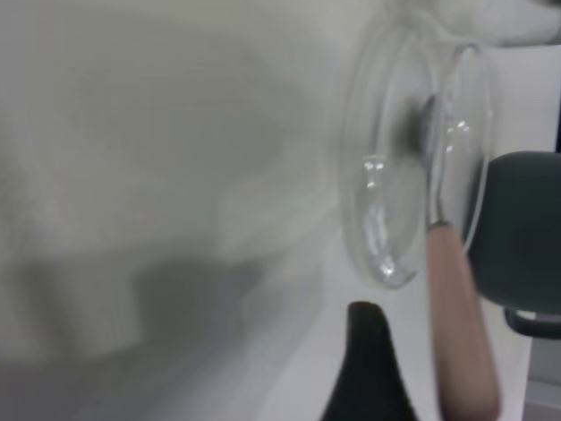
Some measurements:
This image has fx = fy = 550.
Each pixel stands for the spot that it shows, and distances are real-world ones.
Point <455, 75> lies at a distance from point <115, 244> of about 21.2 cm.
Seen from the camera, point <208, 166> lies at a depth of 10.7 cm.
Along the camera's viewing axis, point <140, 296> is 9.4 cm out.
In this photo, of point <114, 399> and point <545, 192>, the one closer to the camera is point <114, 399>.
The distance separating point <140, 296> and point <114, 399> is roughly 1.7 cm.
